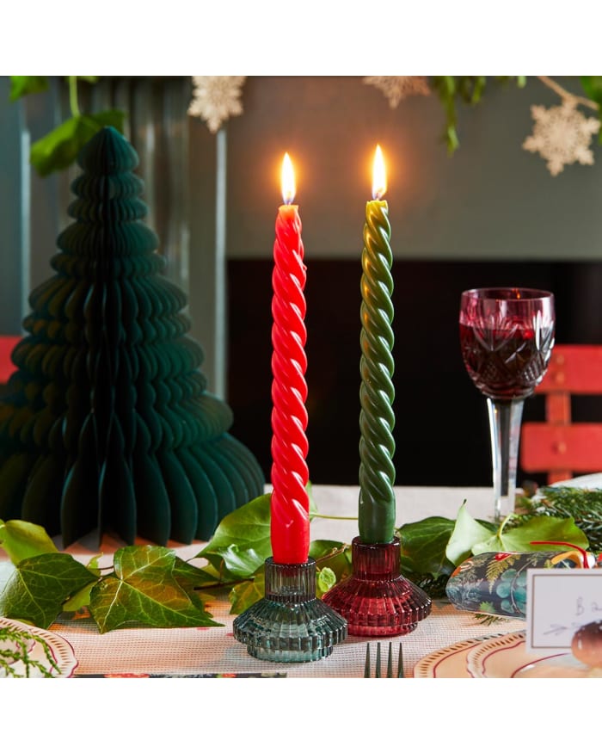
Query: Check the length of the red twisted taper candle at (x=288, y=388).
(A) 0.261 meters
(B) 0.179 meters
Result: (A) 0.261 meters
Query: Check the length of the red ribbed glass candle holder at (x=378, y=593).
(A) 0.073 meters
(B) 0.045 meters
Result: (A) 0.073 meters
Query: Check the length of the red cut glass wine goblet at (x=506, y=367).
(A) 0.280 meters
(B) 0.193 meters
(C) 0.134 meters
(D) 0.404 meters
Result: (B) 0.193 meters
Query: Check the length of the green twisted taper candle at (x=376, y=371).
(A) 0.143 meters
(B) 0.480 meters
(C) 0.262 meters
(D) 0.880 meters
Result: (C) 0.262 meters
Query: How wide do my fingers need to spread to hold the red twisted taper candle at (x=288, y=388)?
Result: 0.020 meters.
